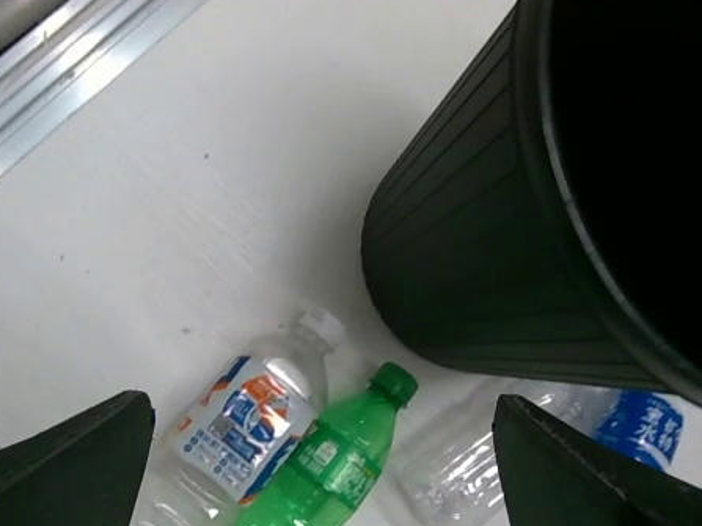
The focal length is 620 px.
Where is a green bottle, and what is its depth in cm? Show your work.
Position in the image: (322, 481)
Endpoints: (297, 446), (365, 497)
Apparent span = √((365 - 297)² + (497 - 446)²) = 85 px
Actual span ≈ 5.4 cm
Depth = focal length × actual span / apparent span = 620 × 5.4 / 85 = 39.4 cm
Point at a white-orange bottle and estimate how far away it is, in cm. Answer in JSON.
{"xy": [244, 434], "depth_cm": 36.4}
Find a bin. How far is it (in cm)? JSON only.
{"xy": [478, 253], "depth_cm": 27.5}
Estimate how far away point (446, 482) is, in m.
0.464
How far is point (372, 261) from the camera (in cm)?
43.3
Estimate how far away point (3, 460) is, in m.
0.099
